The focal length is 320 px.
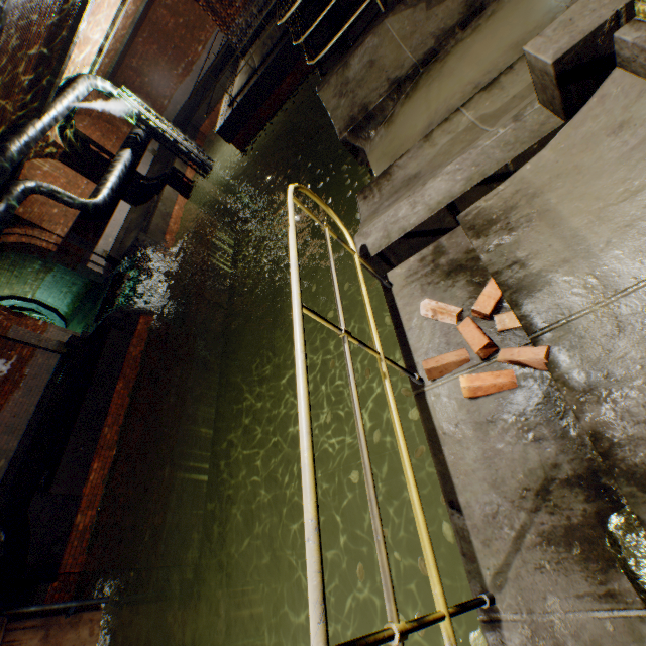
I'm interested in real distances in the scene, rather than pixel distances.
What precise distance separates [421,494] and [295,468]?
4091 mm

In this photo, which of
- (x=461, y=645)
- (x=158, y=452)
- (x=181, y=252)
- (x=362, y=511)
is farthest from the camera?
(x=181, y=252)

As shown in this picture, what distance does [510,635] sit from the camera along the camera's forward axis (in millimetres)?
1557

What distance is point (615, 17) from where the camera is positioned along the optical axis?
179 centimetres

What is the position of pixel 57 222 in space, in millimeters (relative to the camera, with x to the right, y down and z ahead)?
(-10981, -4147, 13336)

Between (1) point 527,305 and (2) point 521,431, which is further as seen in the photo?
(1) point 527,305

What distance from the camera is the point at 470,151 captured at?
2.68 metres

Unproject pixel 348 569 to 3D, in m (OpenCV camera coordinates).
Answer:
(0.61, 5.82, 7.61)

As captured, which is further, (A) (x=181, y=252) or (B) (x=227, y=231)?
(B) (x=227, y=231)

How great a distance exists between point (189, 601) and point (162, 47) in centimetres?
2774

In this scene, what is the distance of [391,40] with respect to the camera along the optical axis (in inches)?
201

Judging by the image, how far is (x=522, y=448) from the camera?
1831 millimetres

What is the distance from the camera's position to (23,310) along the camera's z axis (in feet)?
51.3

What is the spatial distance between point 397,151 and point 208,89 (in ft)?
74.6

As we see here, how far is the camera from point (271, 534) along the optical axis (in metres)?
9.23

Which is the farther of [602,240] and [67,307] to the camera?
[67,307]

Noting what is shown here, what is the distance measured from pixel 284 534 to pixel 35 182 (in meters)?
13.8

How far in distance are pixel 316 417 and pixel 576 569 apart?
911cm

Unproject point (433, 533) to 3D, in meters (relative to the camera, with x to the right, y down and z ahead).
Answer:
(2.25, 4.29, 6.58)

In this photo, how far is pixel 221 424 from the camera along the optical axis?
39.8ft

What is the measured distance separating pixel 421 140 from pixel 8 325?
13.4 meters

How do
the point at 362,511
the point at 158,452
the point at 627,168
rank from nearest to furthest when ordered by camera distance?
the point at 627,168, the point at 362,511, the point at 158,452

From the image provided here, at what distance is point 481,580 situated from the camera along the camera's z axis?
1.71 meters
